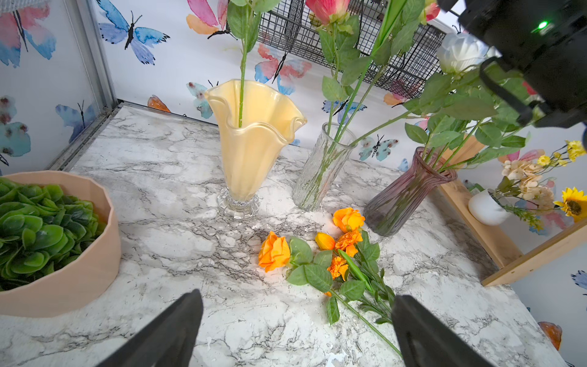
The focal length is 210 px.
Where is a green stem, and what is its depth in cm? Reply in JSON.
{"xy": [351, 309], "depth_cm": 37.4}
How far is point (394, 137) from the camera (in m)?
0.725
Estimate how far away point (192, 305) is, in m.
0.091
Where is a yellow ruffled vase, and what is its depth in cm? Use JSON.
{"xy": [251, 144], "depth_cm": 28.5}
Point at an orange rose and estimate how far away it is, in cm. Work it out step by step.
Position in the image: (274, 255)
Opposite edges: (261, 248), (288, 261)
Span in pixels = √((288 - 261)² + (261 - 248)²) = 30 px
Actual span ≈ 5.5 cm
Depth = focal length × actual span / span in pixels = 210 × 5.5 / 30 = 38.5 cm
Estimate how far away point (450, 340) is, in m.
0.064
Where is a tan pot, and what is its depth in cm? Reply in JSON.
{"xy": [64, 291], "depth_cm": 21.9}
